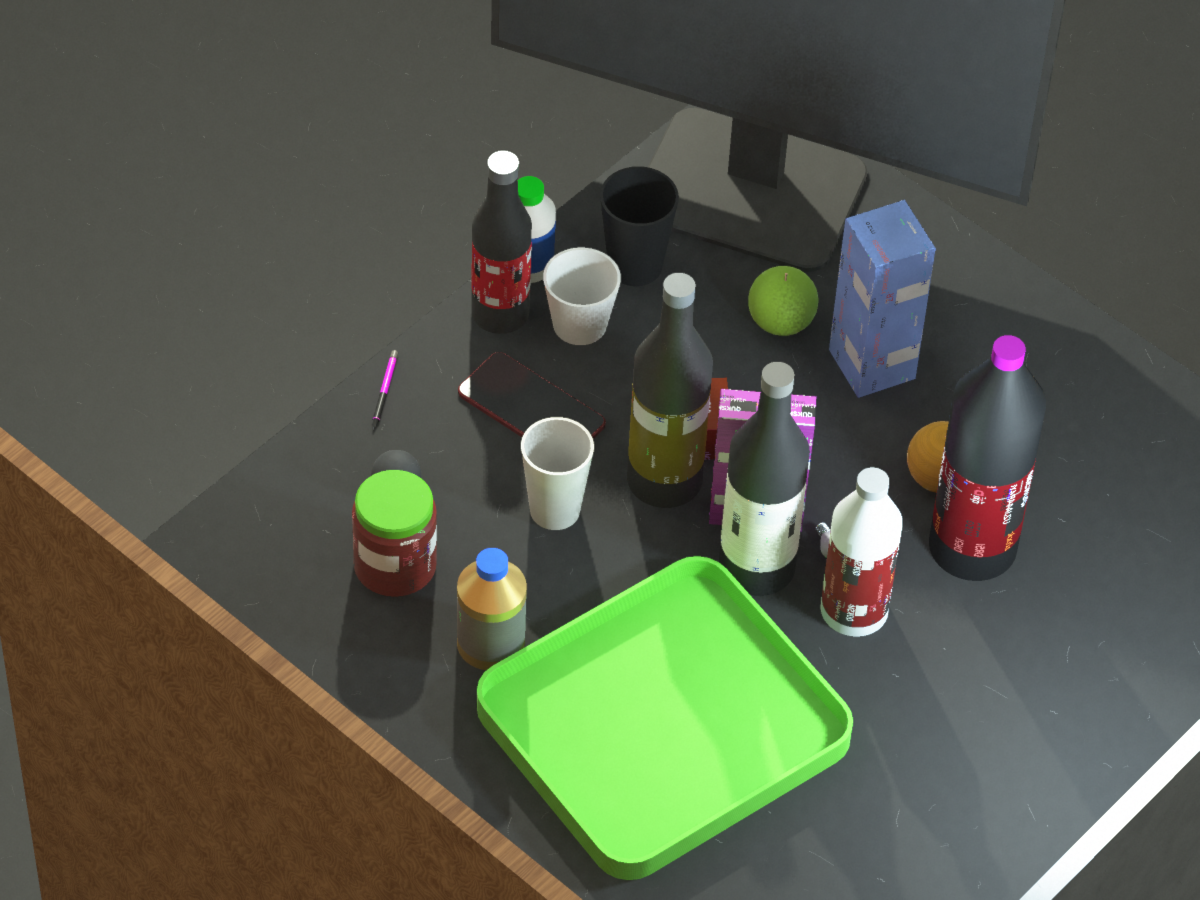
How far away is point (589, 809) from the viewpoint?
366.8 centimetres

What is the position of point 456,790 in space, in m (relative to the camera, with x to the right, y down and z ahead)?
(-0.135, 0.321, 3.679)

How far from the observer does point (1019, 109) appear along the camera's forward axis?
389.6 cm

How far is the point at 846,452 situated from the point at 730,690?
0.318 m

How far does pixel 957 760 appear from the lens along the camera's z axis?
12.199ft

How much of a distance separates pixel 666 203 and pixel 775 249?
137 millimetres

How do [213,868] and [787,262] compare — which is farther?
[787,262]

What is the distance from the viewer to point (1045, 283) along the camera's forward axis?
160.72 inches

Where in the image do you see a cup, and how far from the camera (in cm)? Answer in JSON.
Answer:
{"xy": [638, 221], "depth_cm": 406.7}

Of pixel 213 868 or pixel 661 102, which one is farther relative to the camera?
pixel 661 102

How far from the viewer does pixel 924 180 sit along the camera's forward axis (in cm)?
515.1

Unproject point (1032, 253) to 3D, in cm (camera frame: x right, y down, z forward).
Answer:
(56.2, -25.5, 508.0)

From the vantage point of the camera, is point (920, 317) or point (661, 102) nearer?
point (920, 317)

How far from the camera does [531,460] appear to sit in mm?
3840

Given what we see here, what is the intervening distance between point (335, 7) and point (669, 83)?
1.341 metres

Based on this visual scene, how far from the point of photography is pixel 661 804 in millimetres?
3674

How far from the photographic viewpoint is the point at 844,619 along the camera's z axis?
3783 millimetres

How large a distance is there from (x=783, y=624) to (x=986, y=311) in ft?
1.503
